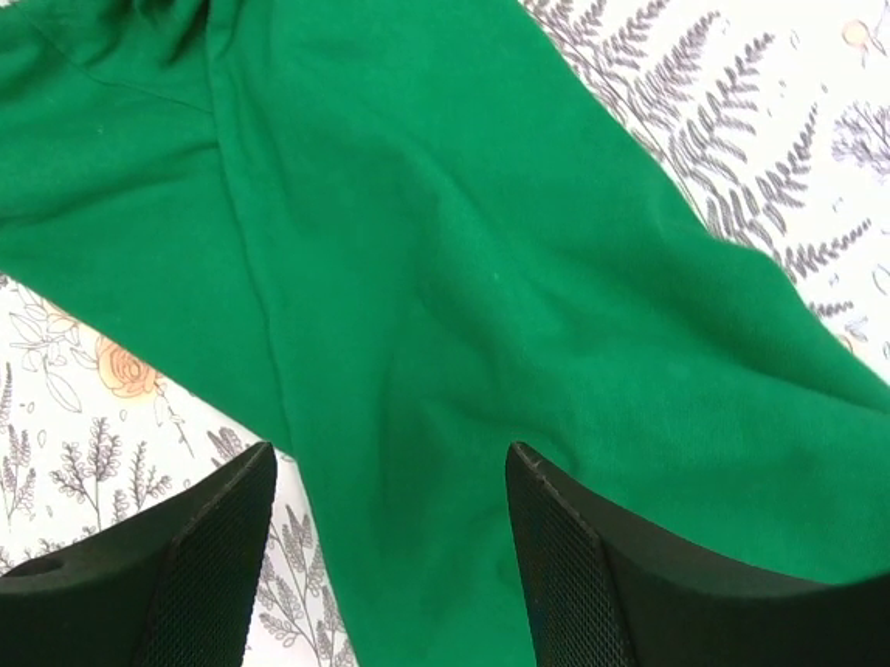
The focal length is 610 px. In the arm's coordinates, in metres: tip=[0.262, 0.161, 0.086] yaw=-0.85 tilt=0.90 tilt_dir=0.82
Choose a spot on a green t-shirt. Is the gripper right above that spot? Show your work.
Green t-shirt: at (360, 217)
Where the gripper would land: (410, 439)
Error right in the image ≈ -0.017 m
Error up in the image ≈ 0.075 m
Image right, in the arm's axes = (cos(yaw), sin(yaw)) = (cos(-0.85), sin(-0.85)) = (0.660, -0.751)
Image up, in the arm's axes = (-sin(yaw), cos(yaw)) = (0.751, 0.660)
Move = error right × image right + error up × image up = -0.017 × (0.660, -0.751) + 0.075 × (0.751, 0.660) = (0.045, 0.062) m
New position = tip + move = (0.262, 0.161) + (0.045, 0.062) = (0.307, 0.223) m
Distance to move = √(0.045² + 0.062²) = 0.077 m
Lined up (within 0.02 m)? 0.077 ≥ 0.02, so no
